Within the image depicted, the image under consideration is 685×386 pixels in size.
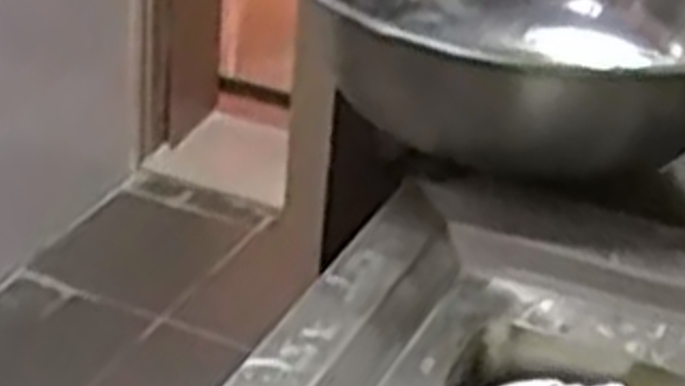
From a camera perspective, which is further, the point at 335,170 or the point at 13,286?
the point at 13,286

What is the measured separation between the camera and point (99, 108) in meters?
2.494

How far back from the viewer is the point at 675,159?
1.058m

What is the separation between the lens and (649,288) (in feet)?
2.796

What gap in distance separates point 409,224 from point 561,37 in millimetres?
291

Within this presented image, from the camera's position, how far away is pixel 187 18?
8.284ft

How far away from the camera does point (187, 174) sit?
2.478 meters

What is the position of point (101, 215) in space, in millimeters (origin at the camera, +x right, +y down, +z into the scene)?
(-393, 37, 2437)

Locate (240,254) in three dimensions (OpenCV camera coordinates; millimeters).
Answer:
(-165, 100, 2400)

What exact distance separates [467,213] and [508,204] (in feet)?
0.096

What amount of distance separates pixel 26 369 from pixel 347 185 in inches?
27.91

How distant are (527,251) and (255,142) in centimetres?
166.3

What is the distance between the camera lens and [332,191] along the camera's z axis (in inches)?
60.00

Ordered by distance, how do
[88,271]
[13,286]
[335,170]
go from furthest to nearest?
[88,271] > [13,286] > [335,170]

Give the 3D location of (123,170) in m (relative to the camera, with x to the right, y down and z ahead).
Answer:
(-0.365, -0.038, 2.479)

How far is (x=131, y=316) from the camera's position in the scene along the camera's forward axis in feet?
7.120

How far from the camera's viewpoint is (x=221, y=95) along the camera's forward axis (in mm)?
2618

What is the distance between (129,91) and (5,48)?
210 mm

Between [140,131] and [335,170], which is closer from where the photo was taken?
[335,170]

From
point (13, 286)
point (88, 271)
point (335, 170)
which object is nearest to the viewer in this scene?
point (335, 170)

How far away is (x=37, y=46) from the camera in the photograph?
246.5 centimetres

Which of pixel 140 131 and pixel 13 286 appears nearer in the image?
pixel 13 286

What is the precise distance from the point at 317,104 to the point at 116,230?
3.161ft
